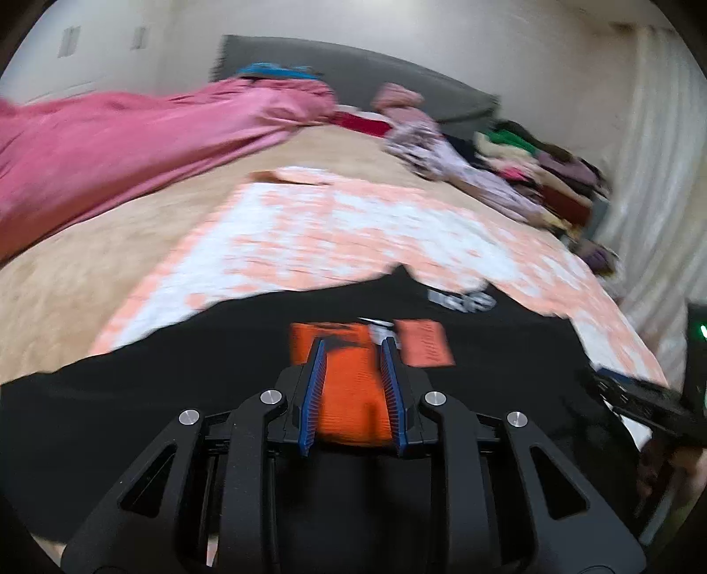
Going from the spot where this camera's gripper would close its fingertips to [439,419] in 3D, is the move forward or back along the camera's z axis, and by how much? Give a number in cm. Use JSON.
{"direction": "back", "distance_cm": 6.2}

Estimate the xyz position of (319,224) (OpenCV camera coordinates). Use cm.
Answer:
(-4.5, -7.7, 35.9)

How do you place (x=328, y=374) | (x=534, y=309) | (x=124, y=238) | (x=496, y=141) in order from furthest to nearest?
(x=496, y=141) → (x=534, y=309) → (x=124, y=238) → (x=328, y=374)

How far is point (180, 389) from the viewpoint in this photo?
0.131m

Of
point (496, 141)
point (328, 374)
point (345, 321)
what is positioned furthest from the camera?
point (496, 141)

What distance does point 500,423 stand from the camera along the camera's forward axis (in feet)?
0.212

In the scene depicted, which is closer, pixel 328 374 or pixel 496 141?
pixel 328 374

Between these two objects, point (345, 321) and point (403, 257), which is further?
point (403, 257)

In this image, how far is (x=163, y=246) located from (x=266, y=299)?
0.157 metres

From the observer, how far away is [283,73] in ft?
4.337

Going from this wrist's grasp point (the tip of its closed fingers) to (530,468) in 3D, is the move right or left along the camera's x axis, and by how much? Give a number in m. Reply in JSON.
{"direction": "right", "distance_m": 0.044}

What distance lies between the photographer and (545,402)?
0.185 metres

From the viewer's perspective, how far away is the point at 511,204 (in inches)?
30.08

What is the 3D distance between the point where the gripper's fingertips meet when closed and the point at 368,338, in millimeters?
60

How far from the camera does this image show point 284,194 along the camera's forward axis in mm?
414

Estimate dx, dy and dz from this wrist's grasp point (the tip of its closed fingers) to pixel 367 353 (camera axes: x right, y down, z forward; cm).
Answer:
(1.0, 1.4, 5.0)

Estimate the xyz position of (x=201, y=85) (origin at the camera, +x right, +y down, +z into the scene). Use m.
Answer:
(-1.273, -1.644, 1.571)

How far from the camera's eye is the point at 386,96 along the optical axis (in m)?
1.415

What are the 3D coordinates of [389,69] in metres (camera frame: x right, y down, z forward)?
(0.253, -1.490, 1.467)

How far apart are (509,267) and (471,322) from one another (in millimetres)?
241

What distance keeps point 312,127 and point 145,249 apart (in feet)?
3.881

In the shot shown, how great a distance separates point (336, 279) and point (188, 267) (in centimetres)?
14.9

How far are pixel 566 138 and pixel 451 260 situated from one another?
247.8cm

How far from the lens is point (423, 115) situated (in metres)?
1.446

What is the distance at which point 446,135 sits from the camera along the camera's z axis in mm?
1592

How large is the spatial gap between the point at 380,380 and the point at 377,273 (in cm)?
15.1

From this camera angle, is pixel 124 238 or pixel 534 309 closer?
pixel 124 238
